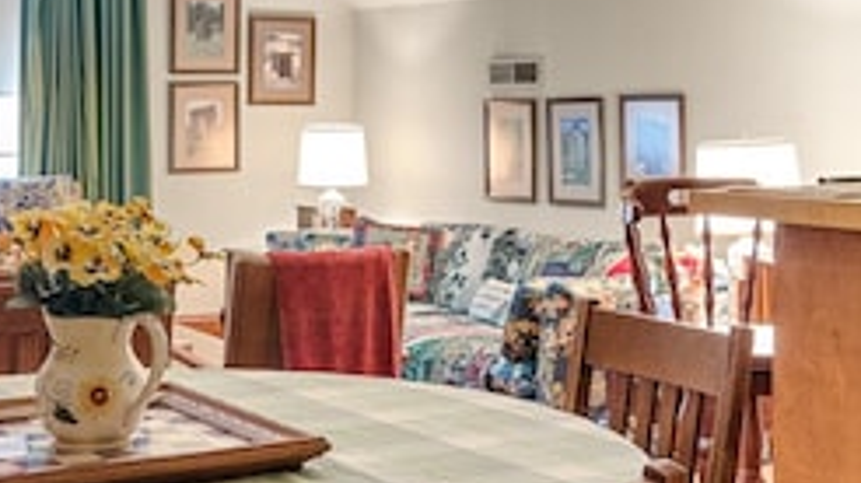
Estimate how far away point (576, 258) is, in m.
6.332
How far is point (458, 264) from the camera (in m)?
7.020
